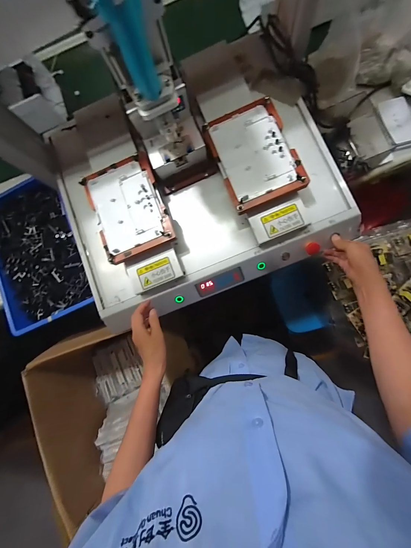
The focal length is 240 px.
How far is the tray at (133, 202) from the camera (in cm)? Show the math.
Endpoints: (110, 164), (145, 252)
True size ~ 21.2 cm
Size in the image = sqrt((145 - 110)**2 + (252 - 164)**2) = 95 px
Distance = focal length * true size / size in the image = 240 * 21.2 / 95 = 53.6 cm
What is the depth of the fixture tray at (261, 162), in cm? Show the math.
Endpoints: (233, 110), (275, 200)
True size ~ 21.2 cm
Size in the image = sqrt((275 - 233)**2 + (200 - 110)**2) = 99 px
Distance = focal length * true size / size in the image = 240 * 21.2 / 99 = 51.4 cm
